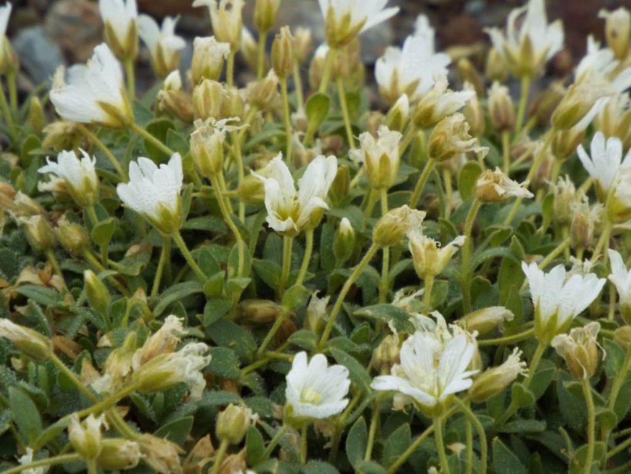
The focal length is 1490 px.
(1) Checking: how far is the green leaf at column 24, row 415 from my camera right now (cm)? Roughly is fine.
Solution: 33 cm or so.
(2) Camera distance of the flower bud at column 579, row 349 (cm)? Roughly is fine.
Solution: Estimated at 33 cm.
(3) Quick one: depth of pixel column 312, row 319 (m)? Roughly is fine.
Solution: About 0.36 m.
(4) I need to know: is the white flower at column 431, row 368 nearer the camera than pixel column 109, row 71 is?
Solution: yes
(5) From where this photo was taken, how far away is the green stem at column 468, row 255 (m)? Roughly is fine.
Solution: The camera is 0.38 m from the green stem at column 468, row 255.
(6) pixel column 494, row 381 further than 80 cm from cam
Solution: no
